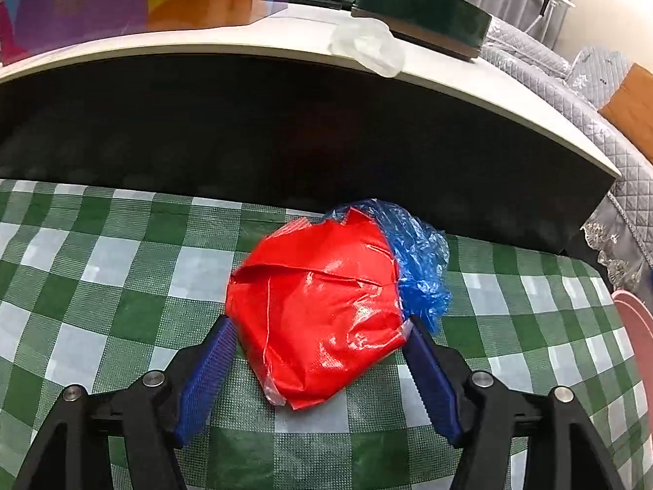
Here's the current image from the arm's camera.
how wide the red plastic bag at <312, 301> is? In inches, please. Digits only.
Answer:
2.8
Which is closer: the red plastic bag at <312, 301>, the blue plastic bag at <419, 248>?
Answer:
red plastic bag
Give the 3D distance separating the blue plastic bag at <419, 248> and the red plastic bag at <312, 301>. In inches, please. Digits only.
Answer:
2.7
